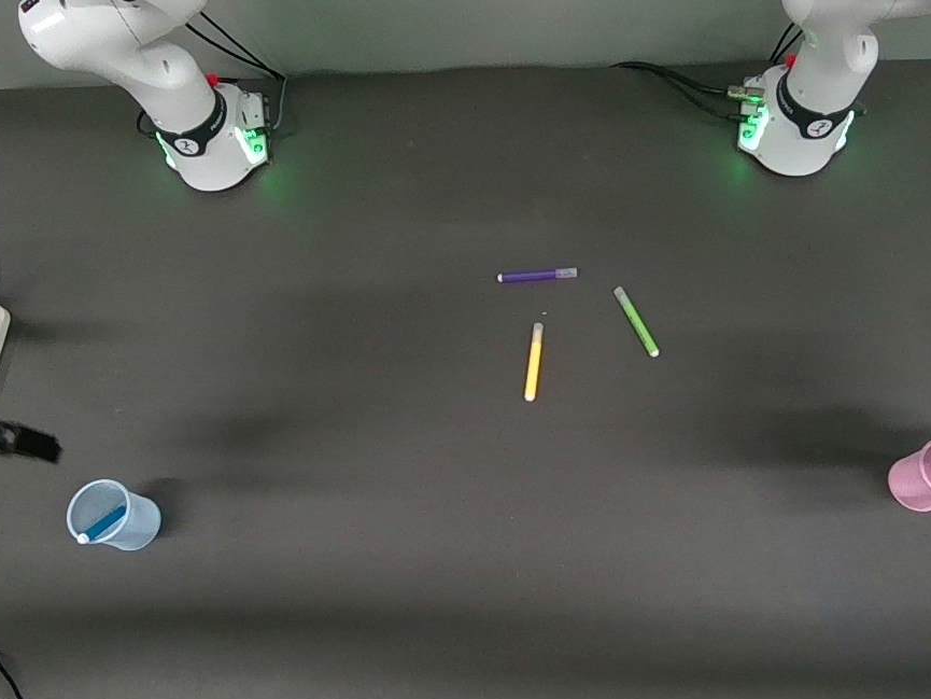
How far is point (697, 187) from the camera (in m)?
1.225
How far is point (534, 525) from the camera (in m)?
1.038
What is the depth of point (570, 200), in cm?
122.3
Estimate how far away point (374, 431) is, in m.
1.101
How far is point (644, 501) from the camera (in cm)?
103.9
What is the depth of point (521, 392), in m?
1.108
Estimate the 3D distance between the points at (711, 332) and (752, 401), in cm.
12.9
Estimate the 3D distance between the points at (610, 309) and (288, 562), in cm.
63.9
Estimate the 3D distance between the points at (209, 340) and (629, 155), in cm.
79.5
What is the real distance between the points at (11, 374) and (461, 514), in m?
0.787
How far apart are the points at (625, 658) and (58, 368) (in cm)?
100.4
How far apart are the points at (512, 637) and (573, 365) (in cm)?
42.1
